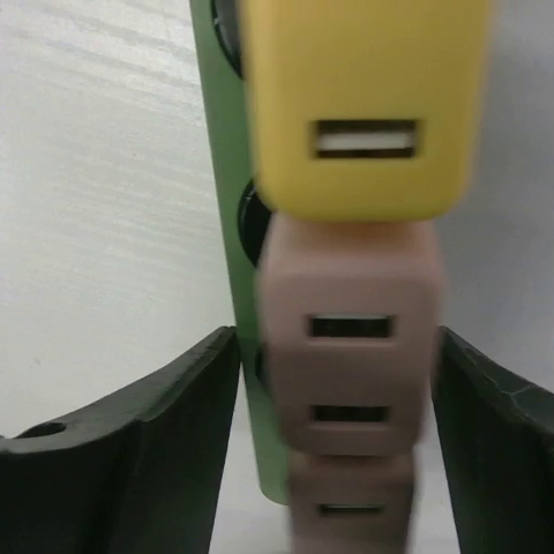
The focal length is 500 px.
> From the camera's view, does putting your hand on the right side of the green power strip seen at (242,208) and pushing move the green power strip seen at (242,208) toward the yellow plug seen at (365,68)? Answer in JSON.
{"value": "no"}
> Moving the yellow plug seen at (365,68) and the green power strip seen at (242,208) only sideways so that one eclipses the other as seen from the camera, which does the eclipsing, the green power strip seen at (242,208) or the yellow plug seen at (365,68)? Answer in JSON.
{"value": "the yellow plug"}
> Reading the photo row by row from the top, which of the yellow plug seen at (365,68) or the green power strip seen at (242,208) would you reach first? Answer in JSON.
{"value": "the yellow plug"}
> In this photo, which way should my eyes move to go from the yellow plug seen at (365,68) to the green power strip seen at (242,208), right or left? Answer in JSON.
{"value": "left"}
